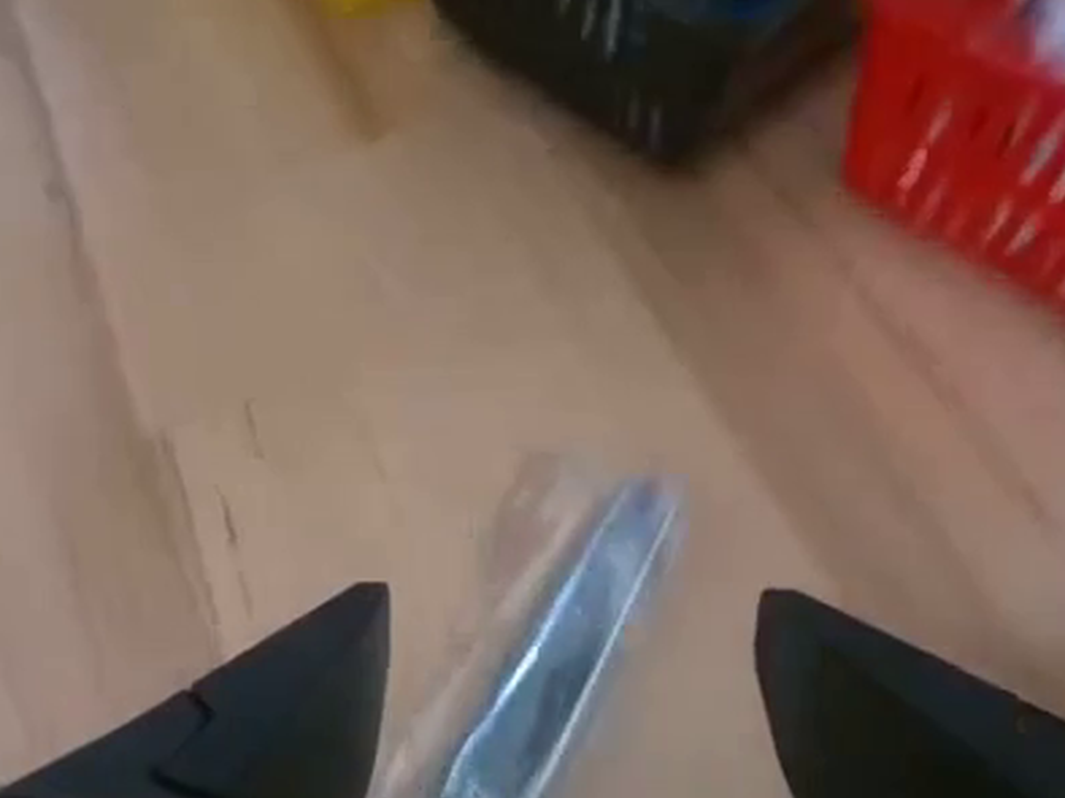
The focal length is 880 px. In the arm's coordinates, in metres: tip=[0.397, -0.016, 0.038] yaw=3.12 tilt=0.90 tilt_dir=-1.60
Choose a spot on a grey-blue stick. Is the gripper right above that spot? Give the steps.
Grey-blue stick: pixel (544, 664)
Spot straight below the gripper: (567, 714)
Offset right in the image ≈ -0.004 m
Offset up in the image ≈ 0.008 m
Image right, in the arm's axes = (cos(yaw), sin(yaw)) = (cos(3.12), sin(3.12)) = (-1.000, 0.022)
Image up, in the arm's axes = (-sin(yaw), cos(yaw)) = (-0.022, -1.000)
Move = offset right · image right + offset up · image up = -0.004 · (-1.000, 0.022) + 0.008 · (-0.022, -1.000) = (0.004, -0.008) m
Target = tip + move = (0.397, -0.016) + (0.004, -0.008) = (0.401, -0.024) m
Distance to move = √(0.004² + (-0.008)²) = 0.009 m
Lined up (within 0.02 m)? 0.009 < 0.02, so yes
